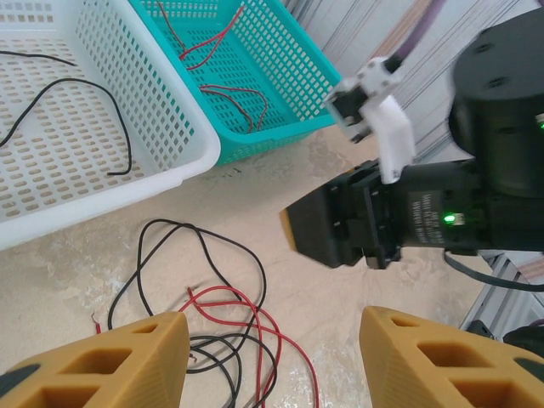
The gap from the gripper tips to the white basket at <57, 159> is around 0.357 meters.
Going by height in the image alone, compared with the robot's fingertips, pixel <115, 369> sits lower.
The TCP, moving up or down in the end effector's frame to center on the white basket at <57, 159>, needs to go 0.043 meters down.
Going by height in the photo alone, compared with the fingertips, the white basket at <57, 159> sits higher.
